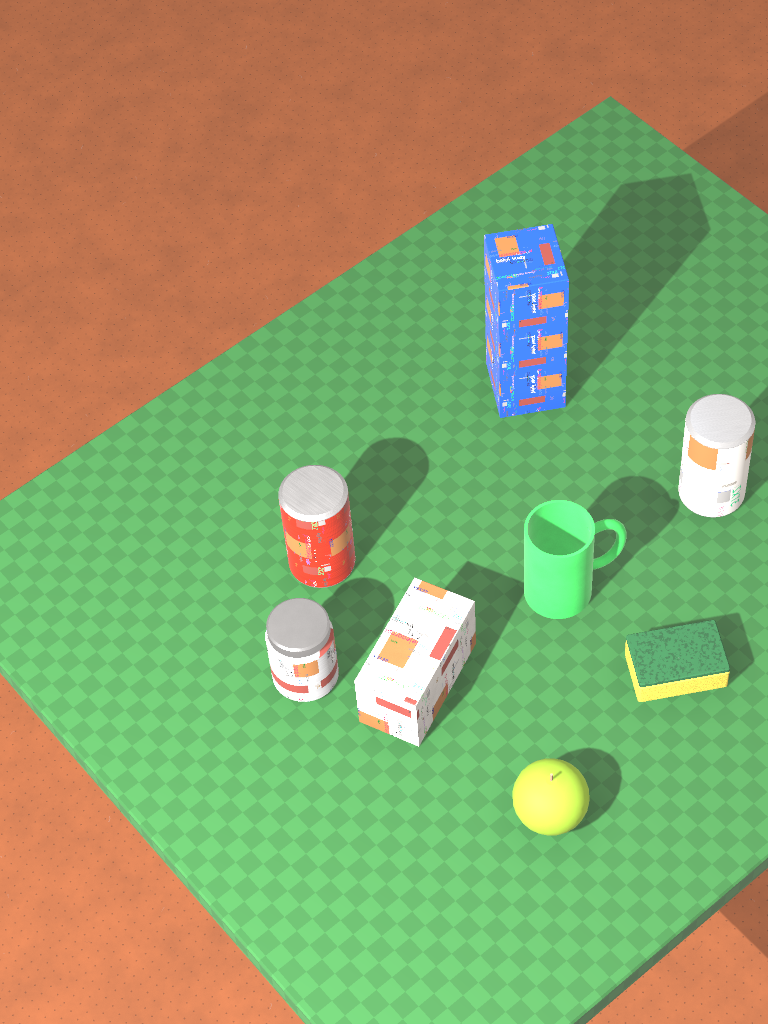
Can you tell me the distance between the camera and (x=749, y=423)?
2.06 meters

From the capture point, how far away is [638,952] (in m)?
1.88

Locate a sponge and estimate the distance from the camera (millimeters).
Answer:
(677, 660), 2012 millimeters

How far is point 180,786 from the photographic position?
78.76 inches

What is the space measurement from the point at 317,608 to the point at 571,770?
0.910 ft

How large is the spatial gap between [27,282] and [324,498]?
172.9 cm

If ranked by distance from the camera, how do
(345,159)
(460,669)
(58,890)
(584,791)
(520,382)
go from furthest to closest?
(345,159)
(58,890)
(520,382)
(460,669)
(584,791)

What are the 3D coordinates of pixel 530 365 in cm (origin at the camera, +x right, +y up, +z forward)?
(14.7, 14.7, 216.5)

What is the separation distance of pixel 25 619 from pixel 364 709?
0.36 metres

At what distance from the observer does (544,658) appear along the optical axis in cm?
206.0

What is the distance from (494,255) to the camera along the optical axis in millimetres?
2090

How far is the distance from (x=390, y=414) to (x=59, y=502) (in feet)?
1.15

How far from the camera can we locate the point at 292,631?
1980mm

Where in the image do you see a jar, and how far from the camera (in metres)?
(301, 650), 1.969 metres

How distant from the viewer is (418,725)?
1982 mm

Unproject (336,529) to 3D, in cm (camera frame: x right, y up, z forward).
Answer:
(-4.5, -1.7, 204.4)

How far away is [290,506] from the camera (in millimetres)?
2027

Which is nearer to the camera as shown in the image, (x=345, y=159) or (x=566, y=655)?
(x=566, y=655)
